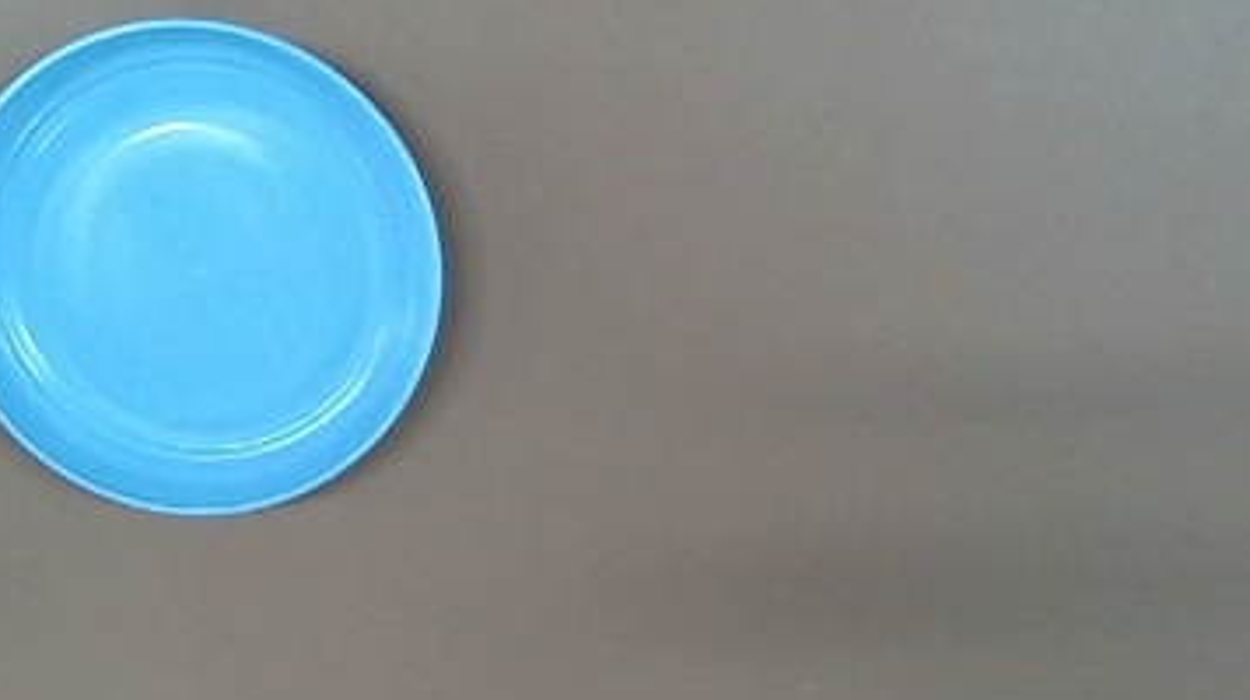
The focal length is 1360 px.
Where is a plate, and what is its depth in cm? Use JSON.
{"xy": [187, 218], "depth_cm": 54.6}
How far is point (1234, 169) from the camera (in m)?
0.56
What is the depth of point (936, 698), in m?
0.61
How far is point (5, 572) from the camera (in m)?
0.59
